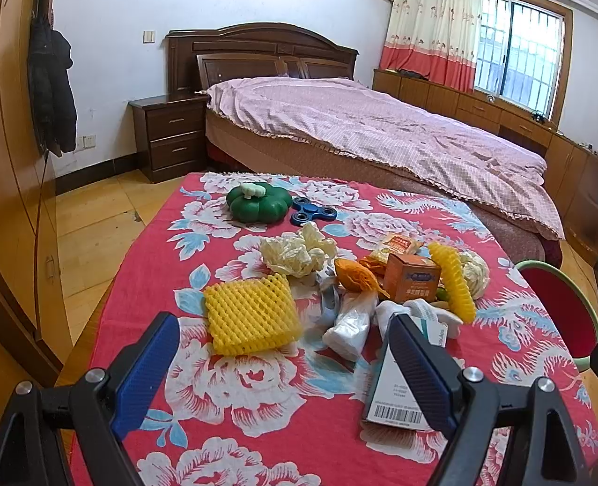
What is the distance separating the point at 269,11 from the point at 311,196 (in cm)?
228.5

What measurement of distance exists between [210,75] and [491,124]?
274.5 centimetres

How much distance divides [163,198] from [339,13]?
256.4 cm

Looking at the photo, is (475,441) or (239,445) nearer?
(475,441)

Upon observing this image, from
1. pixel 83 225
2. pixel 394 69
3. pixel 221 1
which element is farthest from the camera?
pixel 394 69

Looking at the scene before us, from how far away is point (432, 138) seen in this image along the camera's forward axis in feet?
4.217

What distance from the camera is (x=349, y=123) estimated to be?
1.195 metres

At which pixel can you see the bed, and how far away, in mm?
(383, 132), 1120 mm

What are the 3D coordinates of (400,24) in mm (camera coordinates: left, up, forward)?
(-1318, 2718, 2682)

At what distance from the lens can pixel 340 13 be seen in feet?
7.463

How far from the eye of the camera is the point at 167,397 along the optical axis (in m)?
0.185

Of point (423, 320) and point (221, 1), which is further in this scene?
point (221, 1)

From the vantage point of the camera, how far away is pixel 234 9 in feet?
5.300

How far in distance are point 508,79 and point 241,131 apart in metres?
3.260

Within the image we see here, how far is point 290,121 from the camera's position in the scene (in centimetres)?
125.5

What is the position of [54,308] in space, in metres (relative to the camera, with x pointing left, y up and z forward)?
(0.708, -0.196, 0.596)

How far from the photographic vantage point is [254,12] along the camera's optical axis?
1.742 m

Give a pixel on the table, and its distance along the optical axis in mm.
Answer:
(242,418), 183 mm

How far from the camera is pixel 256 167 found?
144.2cm
